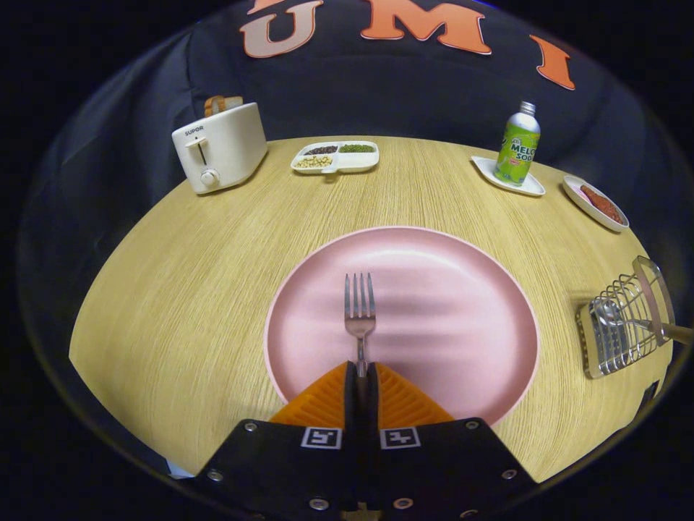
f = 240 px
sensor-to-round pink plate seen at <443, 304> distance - 18.2 centimeters
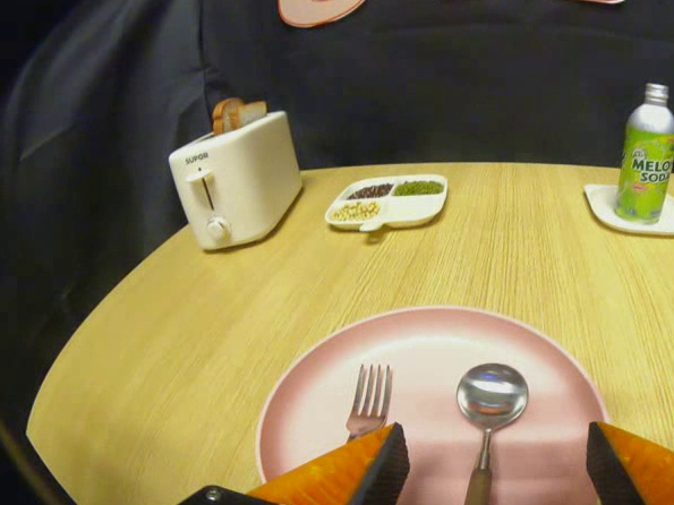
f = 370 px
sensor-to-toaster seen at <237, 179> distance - 45.4 centimeters
